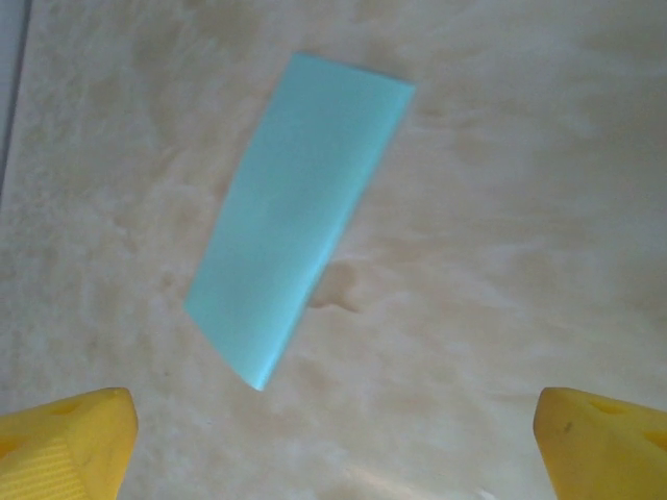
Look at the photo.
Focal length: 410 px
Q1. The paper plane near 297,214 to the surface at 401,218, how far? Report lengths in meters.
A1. 0.069

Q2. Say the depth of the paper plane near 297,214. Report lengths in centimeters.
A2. 25.1

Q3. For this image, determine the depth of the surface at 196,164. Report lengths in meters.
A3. 0.311

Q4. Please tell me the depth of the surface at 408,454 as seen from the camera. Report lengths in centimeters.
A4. 19.9

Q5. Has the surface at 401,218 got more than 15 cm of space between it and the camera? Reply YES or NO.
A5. YES.

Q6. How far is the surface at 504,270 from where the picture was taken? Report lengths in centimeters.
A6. 18.3

